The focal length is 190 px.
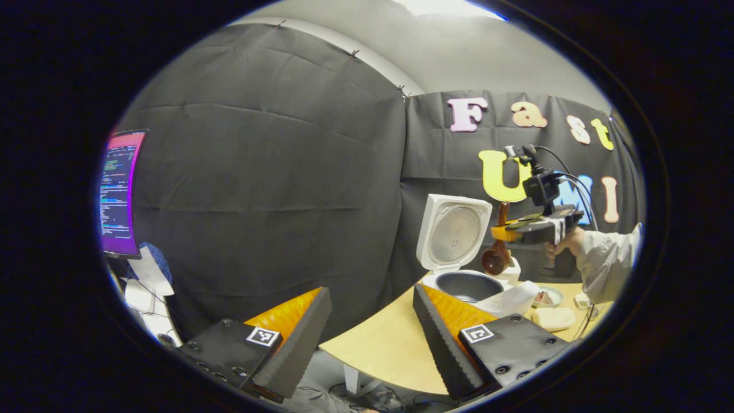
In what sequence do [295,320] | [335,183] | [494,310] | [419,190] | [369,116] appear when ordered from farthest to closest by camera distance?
[419,190] → [369,116] → [335,183] → [494,310] → [295,320]

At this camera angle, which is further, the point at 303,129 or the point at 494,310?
the point at 303,129

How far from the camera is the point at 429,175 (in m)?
1.15

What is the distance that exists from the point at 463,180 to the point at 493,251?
30.71 inches

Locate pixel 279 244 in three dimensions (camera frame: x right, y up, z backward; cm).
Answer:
(-36.1, -16.1, -67.9)

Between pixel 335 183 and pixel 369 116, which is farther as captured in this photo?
pixel 369 116

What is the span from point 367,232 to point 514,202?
91.0 cm

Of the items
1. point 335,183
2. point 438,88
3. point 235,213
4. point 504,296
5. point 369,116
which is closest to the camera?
point 504,296

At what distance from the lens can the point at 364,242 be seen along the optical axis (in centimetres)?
105.5

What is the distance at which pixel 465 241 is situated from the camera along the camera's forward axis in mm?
569

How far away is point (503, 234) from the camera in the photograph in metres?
0.29

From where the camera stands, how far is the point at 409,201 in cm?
121.8

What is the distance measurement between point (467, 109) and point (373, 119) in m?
0.72

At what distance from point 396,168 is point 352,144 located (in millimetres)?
426

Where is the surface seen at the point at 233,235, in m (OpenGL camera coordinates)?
(-0.488, -0.107, -0.533)

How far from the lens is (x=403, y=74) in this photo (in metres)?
2.24

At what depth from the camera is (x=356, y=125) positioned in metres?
0.94

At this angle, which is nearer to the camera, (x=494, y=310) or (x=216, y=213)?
(x=494, y=310)

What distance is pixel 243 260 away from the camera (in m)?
0.56

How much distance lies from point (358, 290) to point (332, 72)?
4.877 feet

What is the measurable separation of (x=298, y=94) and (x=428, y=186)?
97.9cm

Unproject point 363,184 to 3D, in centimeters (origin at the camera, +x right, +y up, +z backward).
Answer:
(-2.3, 16.0, -101.4)

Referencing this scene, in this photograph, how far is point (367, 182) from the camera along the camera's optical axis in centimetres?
104.0
